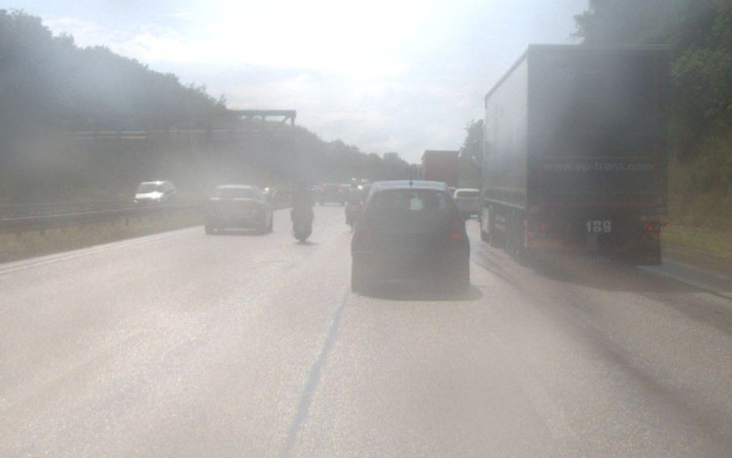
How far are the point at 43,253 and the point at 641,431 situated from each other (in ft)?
72.8

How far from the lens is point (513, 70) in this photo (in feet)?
91.5

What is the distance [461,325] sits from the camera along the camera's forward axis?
1506 cm

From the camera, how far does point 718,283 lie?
2190 centimetres

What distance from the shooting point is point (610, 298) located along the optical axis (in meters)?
18.6

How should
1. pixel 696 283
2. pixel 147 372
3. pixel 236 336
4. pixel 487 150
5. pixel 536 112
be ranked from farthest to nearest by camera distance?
pixel 487 150, pixel 536 112, pixel 696 283, pixel 236 336, pixel 147 372

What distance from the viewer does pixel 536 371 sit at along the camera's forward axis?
11257 millimetres

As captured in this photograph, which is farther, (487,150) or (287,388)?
(487,150)

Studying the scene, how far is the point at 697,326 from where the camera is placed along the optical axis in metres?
14.9

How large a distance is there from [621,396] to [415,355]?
2791 mm

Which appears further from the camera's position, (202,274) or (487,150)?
(487,150)

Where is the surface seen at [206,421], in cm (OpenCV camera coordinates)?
(-105, 120, 887)

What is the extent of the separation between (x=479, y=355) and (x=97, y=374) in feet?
11.2

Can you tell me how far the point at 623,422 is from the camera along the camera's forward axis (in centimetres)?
894

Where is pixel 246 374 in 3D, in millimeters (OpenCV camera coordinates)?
(-971, 1129, 10963)

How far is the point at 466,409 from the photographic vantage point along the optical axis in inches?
370

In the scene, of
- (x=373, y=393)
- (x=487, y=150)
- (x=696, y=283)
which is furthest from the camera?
(x=487, y=150)

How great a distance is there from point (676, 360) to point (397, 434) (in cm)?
441

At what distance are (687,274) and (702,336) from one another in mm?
10319

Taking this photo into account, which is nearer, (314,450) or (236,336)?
(314,450)

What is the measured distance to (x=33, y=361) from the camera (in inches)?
461

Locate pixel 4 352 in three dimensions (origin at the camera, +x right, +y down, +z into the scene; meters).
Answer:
(-3.33, 1.08, 12.49)

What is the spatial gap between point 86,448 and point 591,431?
3113 mm
